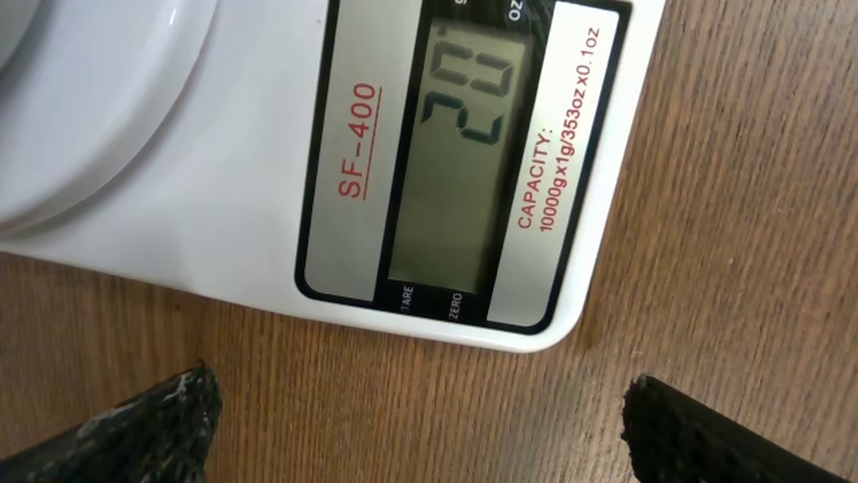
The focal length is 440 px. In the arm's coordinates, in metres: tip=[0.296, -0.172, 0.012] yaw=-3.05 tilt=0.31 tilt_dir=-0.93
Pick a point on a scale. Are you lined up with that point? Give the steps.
Scale: at (335, 161)
Going straight down, the gripper lands at: (439, 354)
Offset right in the picture ≈ -0.018 m
Offset up in the picture ≈ 0.051 m
Picture right, in the arm's axes = (cos(yaw), sin(yaw)) = (cos(-3.05), sin(-3.05)) = (-0.996, -0.091)
Picture up, in the arm's axes = (-sin(yaw), cos(yaw)) = (0.091, -0.996)
Move = offset right * picture right + offset up * picture up = -0.018 * (-0.996, -0.091) + 0.051 * (0.091, -0.996) = (0.023, -0.049) m
New position = tip + move = (0.296, -0.172) + (0.023, -0.049) = (0.319, -0.221) m
Length of the move = sqrt(0.023^2 + (-0.049)^2) = 0.054 m
Lined up (within 0.02 m)? 0.054 >= 0.02, so no
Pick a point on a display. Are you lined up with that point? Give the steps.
Display: at (477, 55)
Going straight down, the gripper lands at: (439, 354)
Offset right in the picture ≈ 0.009 m
Offset up in the picture ≈ 0.072 m
Picture right, in the arm's axes = (cos(yaw), sin(yaw)) = (cos(-3.05), sin(-3.05)) = (-0.996, -0.091)
Picture up, in the arm's axes = (-sin(yaw), cos(yaw)) = (0.091, -0.996)
Move = offset right * picture right + offset up * picture up = 0.009 * (-0.996, -0.091) + 0.072 * (0.091, -0.996) = (-0.002, -0.073) m
New position = tip + move = (0.296, -0.172) + (-0.002, -0.073) = (0.294, -0.245) m
Length of the move = sqrt((-0.002)^2 + (-0.073)^2) = 0.073 m
Lined up (within 0.02 m)? 0.073 >= 0.02, so no
